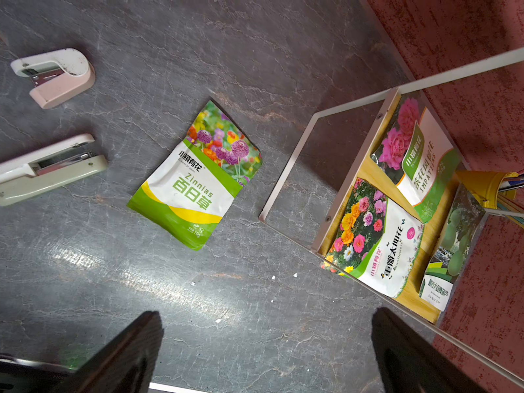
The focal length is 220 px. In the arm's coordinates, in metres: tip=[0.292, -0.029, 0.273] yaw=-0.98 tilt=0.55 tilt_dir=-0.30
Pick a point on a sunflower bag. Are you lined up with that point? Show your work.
Sunflower bag: pixel (184, 197)
Going straight down, the gripper lands at: (191, 209)
Error right in the picture ≈ -0.009 m
Error up in the picture ≈ 0.018 m
Picture right, in the arm's axes = (cos(yaw), sin(yaw)) = (cos(-0.98), sin(-0.98)) = (0.557, -0.830)
Picture up, in the arm's axes = (-sin(yaw), cos(yaw)) = (0.830, 0.557)
Move = error right × picture right + error up × picture up = -0.009 × (0.557, -0.830) + 0.018 × (0.830, 0.557) = (0.010, 0.017) m
Target = tip + move = (0.292, -0.029) + (0.010, 0.017) = (0.302, -0.012) m
Length of the move = √(0.010² + 0.017²) = 0.01972 m
Lined up (within 0.02 m)? 0.01972 < 0.02, so yes
